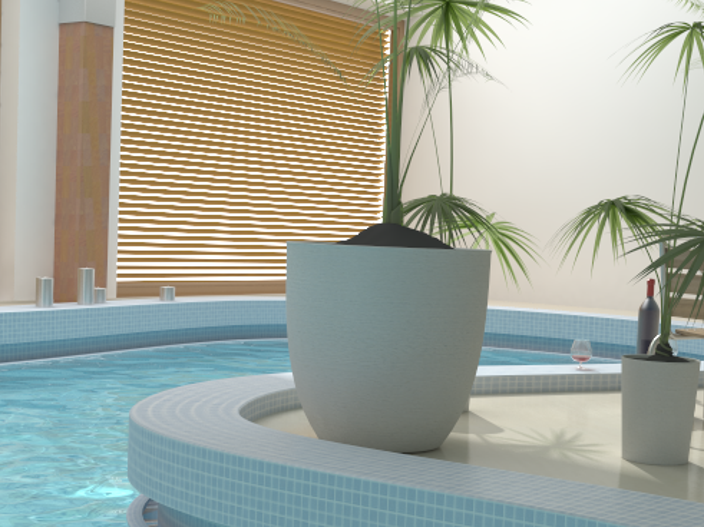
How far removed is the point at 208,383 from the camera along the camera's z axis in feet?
16.0

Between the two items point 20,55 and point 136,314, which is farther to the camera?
point 20,55

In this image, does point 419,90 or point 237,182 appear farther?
point 419,90

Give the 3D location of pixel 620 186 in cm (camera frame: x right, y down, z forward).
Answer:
(266, -76, 1260)

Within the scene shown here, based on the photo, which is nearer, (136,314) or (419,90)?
(136,314)

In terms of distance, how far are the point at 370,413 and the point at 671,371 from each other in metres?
0.94

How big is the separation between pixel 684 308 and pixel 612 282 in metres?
8.12

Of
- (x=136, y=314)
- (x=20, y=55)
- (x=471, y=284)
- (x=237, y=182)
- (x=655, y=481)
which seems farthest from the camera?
(x=237, y=182)

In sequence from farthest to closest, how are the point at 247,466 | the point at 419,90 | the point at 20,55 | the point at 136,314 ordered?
the point at 419,90
the point at 20,55
the point at 136,314
the point at 247,466

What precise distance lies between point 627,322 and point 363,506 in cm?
711

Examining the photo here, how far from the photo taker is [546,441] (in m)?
4.29

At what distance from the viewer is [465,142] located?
1371cm

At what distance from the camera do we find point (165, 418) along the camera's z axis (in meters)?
3.94

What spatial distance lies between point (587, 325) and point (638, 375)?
6.32 meters

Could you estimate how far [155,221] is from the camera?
11.7 meters

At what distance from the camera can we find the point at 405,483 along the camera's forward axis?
3.08 m

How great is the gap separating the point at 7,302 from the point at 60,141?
1349mm

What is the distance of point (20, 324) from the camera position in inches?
320

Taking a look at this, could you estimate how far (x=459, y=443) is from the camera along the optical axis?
419 centimetres

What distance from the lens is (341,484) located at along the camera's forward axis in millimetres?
3180

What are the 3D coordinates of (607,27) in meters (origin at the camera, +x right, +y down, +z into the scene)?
(2.53, -2.33, 12.70)

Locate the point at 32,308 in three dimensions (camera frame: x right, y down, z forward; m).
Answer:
(-2.09, 0.30, 8.36)

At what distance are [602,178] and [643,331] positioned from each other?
22.5 ft
